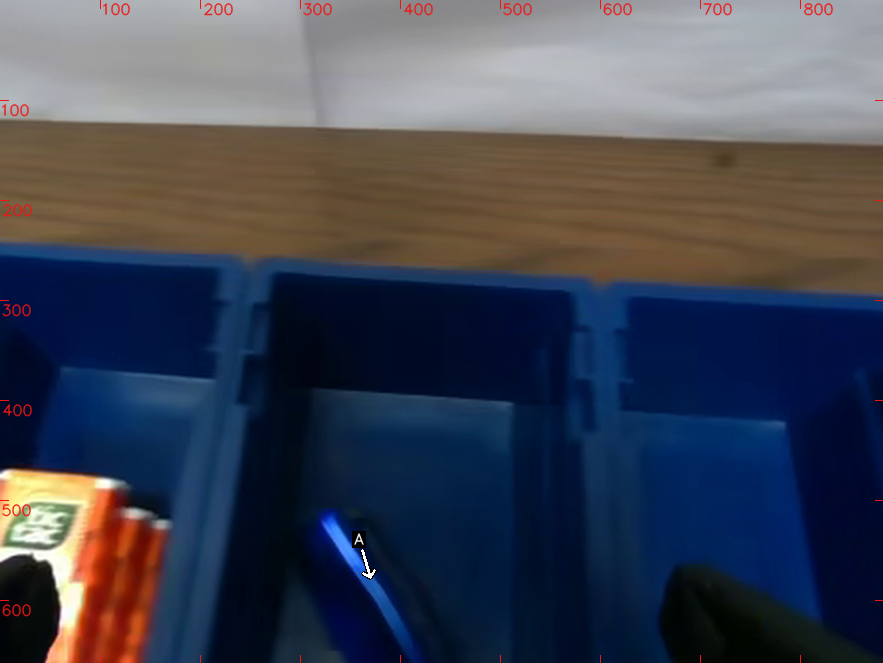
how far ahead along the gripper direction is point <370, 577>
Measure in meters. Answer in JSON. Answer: {"value_m": 0.065}
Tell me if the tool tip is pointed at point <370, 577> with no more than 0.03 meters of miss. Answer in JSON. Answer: {"value": false}
